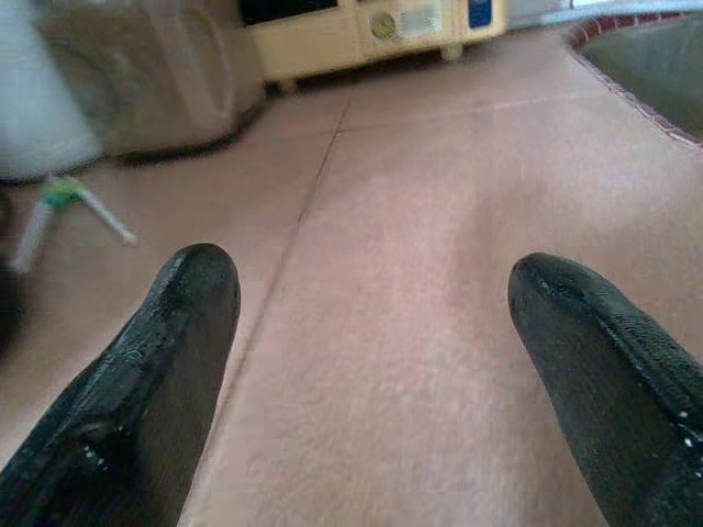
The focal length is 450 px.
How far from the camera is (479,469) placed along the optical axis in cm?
11.3

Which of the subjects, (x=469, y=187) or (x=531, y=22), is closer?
(x=469, y=187)

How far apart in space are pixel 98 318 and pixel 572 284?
0.193 meters

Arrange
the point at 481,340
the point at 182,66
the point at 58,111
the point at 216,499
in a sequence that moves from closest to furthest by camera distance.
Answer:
the point at 216,499 < the point at 481,340 < the point at 182,66 < the point at 58,111

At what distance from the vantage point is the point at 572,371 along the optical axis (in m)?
0.077

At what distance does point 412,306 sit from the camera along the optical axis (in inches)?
6.52

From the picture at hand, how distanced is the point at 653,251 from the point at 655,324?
11.4 cm

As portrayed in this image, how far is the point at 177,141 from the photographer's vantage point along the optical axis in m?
0.325

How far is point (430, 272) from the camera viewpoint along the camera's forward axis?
179mm

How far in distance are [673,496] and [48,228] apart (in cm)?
32.4

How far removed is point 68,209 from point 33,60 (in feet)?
0.390

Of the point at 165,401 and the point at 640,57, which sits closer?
the point at 165,401

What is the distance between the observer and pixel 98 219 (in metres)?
0.274

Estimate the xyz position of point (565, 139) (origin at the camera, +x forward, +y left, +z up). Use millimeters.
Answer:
(249, -117, 69)

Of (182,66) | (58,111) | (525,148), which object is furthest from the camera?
(58,111)

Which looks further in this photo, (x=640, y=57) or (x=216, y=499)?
(x=640, y=57)

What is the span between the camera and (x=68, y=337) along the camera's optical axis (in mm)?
188

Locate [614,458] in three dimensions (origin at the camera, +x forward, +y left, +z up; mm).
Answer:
(67, -39, -30)

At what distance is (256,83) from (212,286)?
32.3 centimetres

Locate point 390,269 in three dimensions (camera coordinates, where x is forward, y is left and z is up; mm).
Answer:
(186, -14, -3)

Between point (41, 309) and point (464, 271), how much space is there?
0.645 feet

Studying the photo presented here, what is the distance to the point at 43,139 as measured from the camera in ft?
1.130

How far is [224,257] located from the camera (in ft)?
0.309
